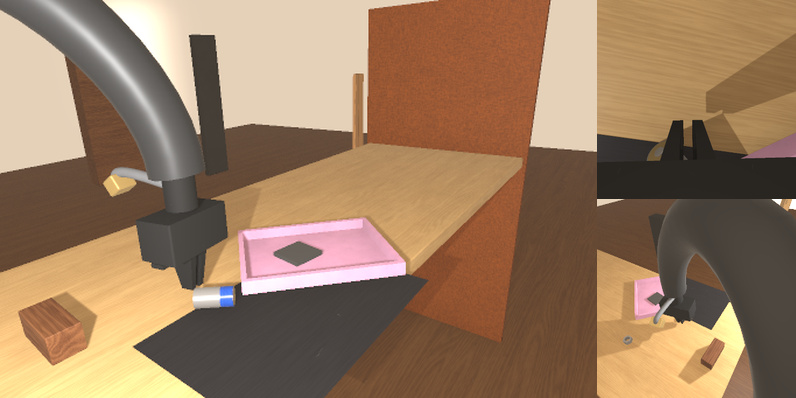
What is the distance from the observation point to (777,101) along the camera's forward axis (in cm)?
16.1

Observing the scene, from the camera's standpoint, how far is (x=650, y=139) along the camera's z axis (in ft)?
0.59

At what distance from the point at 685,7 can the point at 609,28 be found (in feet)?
0.16

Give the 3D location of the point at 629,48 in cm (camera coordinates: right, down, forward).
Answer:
(-4.4, -3.3, 13.8)

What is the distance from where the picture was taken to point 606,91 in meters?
0.15

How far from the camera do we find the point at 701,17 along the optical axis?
0.13 meters

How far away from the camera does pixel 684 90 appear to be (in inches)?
6.11

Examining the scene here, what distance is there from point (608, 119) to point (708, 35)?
102 mm

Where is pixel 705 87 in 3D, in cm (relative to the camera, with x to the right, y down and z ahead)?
(0.6, -0.9, 15.4)

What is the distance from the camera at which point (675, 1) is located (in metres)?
0.12

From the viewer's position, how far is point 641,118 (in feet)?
0.55

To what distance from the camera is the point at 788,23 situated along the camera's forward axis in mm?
130

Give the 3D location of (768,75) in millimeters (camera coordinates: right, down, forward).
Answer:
(50, -17, 149)

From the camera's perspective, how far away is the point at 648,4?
124mm
